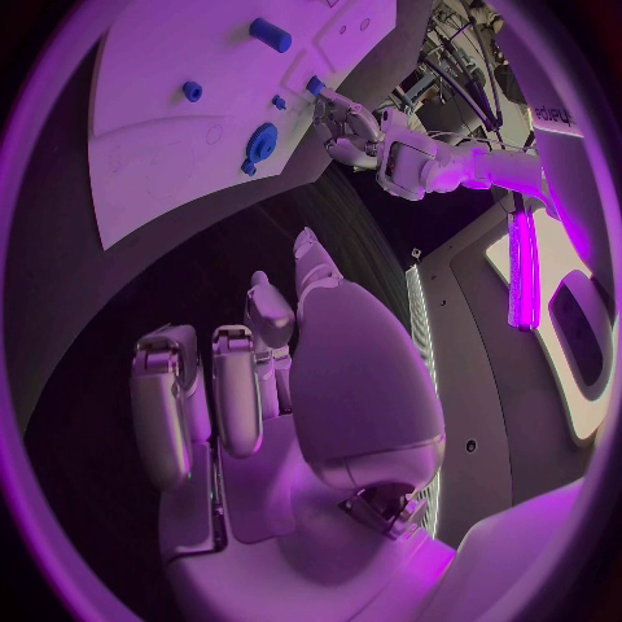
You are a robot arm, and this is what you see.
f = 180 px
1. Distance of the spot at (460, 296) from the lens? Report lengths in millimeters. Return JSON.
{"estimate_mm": 1426}
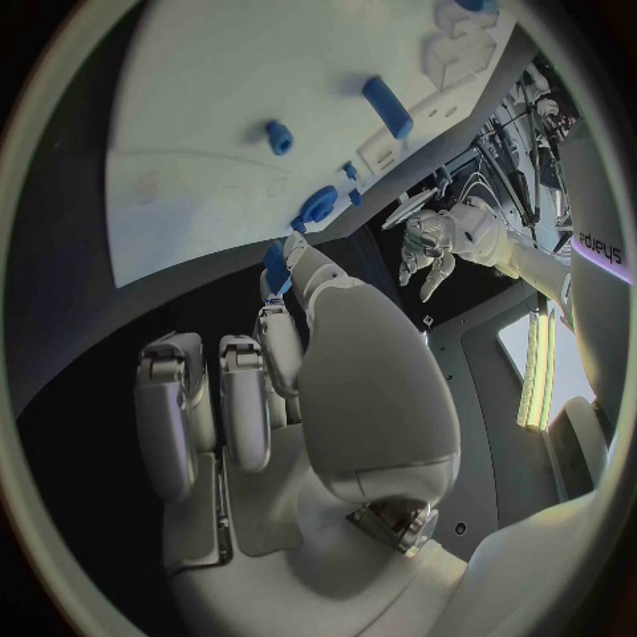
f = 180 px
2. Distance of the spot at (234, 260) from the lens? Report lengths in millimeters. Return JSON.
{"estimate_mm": 255}
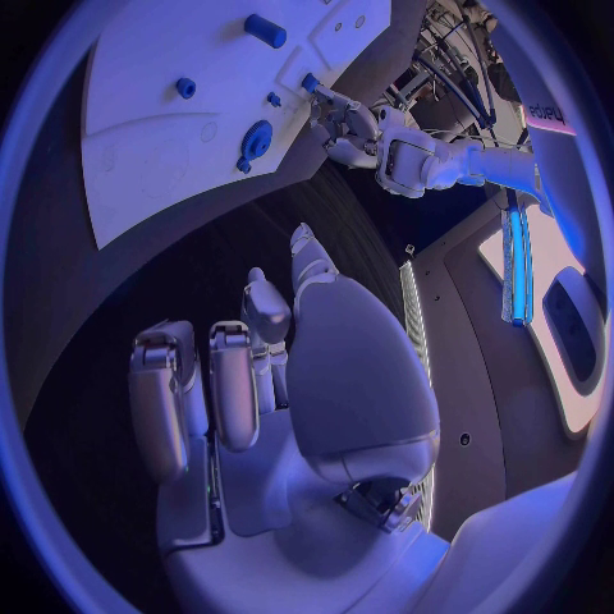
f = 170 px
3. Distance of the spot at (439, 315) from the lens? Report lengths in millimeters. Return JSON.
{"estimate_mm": 1458}
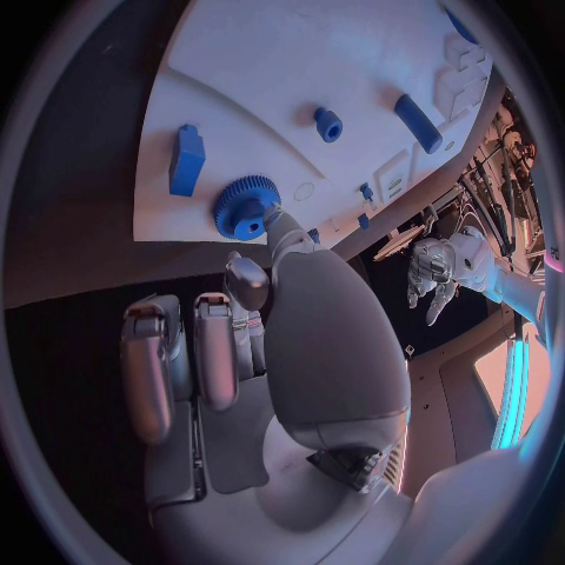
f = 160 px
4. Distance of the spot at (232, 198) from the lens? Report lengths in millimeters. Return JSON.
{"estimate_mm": 107}
